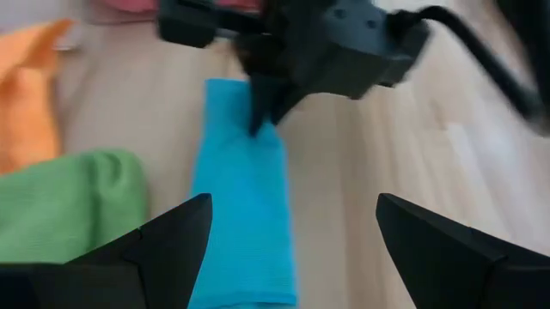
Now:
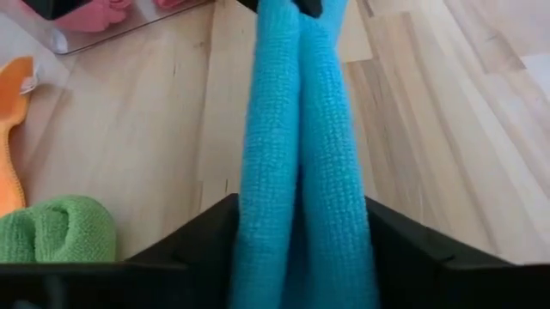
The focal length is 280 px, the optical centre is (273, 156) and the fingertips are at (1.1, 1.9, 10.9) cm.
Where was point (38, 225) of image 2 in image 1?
[100, 167]
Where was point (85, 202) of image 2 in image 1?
[132, 156]
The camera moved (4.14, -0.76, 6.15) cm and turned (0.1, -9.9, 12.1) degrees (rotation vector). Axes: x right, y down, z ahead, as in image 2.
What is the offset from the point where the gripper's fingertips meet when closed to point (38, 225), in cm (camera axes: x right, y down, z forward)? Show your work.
Match in image 1: (100, 167)
Lens distortion: small
Corrected for the turn = (100, 167) rotated by (-0.1, 9.9, -12.1) degrees = (166, 195)
Shift in x = 166 − 38 = 128 px
Pixels from centre = 166 − 273 = -107 px
Depth = (focal length × move right − pixels from centre × move ahead) ÷ shift = (280 × 4.14 − (-107) × 6.15) ÷ 128 = (1159.2 − (-658.05)) ÷ 128 = 1817.25 ÷ 128 = 14.2 cm
Right of the camera ≈ -12.1 cm
Down from the camera ≈ 3.5 cm
From the fingertips = (right, down, depth) − fingertips = (-12.1, 3.5, 14.2) − (1.1, 1.9, 10.9) = (-13.2, 1.6, 3.3) cm
Is that point where the fingertips would close? no
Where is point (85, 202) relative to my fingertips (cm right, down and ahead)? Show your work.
Match in image 1: (132, 156)
Lens distortion: small
Corrected for the turn = (132, 156) rotated by (-0.1, 9.9, -12.1) degrees = (191, 179)
Shift in x = 191 − 85 = 106 px
Pixels from centre = 191 − 273 = -82 px
Depth = (focal length × move right − pixels from centre × move ahead) ÷ shift = (280 × 4.14 − (-82) × 6.15) ÷ 106 = (1159.2 − (-504.3)) ÷ 106 = 1663.5 ÷ 106 = 15.7 cm
Right of the camera ≈ -10.7 cm
Down from the camera ≈ 2.6 cm
From the fingertips = (right, down, depth) − fingertips = (-10.7, 2.6, 15.7) − (1.1, 1.9, 10.9) = (-11.8, 0.7, 4.8) cm
Is that point where the fingertips would close? no
